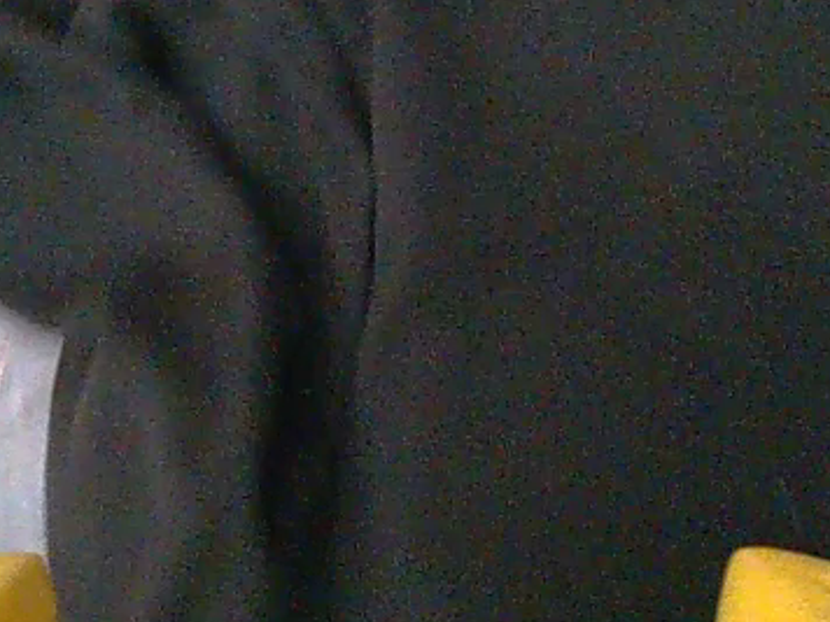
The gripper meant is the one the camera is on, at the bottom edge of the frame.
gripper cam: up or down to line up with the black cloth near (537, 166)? up
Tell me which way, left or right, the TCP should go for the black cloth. right
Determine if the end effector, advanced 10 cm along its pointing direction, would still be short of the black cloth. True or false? False
